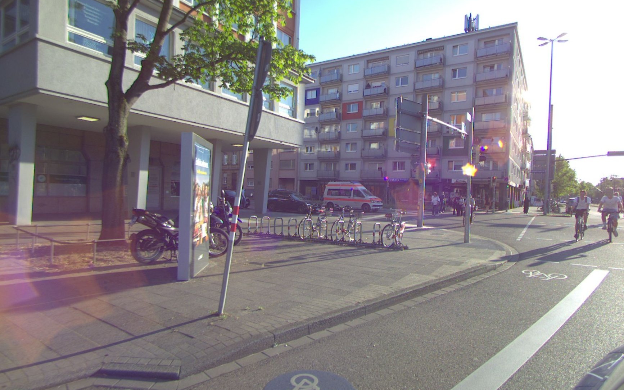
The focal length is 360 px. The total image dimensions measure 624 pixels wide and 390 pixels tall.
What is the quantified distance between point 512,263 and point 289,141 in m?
14.4

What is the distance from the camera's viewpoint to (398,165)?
4881 centimetres

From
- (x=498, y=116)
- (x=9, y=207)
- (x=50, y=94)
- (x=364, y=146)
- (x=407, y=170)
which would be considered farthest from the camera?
(x=364, y=146)

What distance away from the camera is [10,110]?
41.0 ft

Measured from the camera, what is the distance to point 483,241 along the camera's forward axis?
38.9 feet

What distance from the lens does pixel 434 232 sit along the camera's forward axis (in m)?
14.6

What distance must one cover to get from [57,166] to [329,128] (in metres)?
41.7

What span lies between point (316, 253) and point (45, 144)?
15058 mm

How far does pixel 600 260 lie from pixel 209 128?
1454 cm

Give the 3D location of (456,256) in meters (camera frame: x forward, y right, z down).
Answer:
(8.21, 3.33, 1.37)

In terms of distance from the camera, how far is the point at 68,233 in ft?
34.7

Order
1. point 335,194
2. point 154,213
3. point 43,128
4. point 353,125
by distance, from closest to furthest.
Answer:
point 154,213, point 43,128, point 335,194, point 353,125

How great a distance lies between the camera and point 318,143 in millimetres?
55904

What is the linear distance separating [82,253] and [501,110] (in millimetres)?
45619

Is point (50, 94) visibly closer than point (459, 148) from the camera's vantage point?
Yes

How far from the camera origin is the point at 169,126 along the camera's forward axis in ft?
52.4

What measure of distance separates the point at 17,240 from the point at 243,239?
5.73 meters

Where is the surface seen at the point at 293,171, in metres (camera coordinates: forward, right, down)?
(58.25, -2.92, -3.77)

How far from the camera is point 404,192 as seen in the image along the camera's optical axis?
2016 inches

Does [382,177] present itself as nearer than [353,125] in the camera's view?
Yes

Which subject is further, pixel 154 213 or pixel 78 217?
pixel 78 217

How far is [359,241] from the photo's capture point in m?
10.6

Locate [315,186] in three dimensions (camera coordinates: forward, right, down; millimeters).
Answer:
(57086, 583, -1234)
